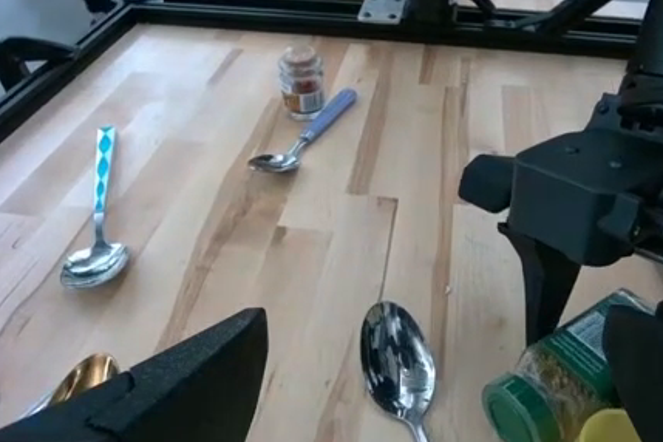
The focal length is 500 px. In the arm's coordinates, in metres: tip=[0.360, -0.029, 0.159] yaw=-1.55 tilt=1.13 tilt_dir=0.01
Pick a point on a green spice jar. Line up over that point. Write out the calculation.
Green spice jar: pixel (543, 399)
Spot straight below the gripper: below the picture
Gap right in the picture ≈ 0.067 m
Gap up in the picture ≈ 0.053 m
Picture right, in the arm's axes = (cos(yaw), sin(yaw)) = (cos(-1.55), sin(-1.55)) = (0.021, -1.000)
Picture up, in the arm's axes = (-sin(yaw), cos(yaw)) = (1.000, 0.021)
Move = gap right * picture right + gap up * picture up = 0.067 * (0.021, -1.000) + 0.053 * (1.000, 0.021) = (0.054, -0.066) m
Target = tip + move = (0.360, -0.029) + (0.054, -0.066) = (0.414, -0.095) m
Distance to move = sqrt(0.054^2 + (-0.066)^2) = 0.085 m
Lined up to begin with (within 0.02 m)? 0.085 >= 0.02, so no
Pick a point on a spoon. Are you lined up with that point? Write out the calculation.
Spoon: pixel (268, 163)
Spot straight below the gripper: below the picture
Gap right in the picture ≈ -0.108 m
Gap up in the picture ≈ 0.269 m
Picture right, in the arm's axes = (cos(yaw), sin(yaw)) = (cos(-1.55), sin(-1.55)) = (0.021, -1.000)
Picture up, in the arm's axes = (-sin(yaw), cos(yaw)) = (1.000, 0.021)
Move = gap right * picture right + gap up * picture up = -0.108 * (0.021, -1.000) + 0.269 * (1.000, 0.021) = (0.267, 0.114) m
Target = tip + move = (0.360, -0.029) + (0.267, 0.114) = (0.627, 0.085) m
Distance to move = sqrt(0.267^2 + 0.114^2) = 0.290 m
Lined up (within 0.02 m)? 0.290 >= 0.02, so no
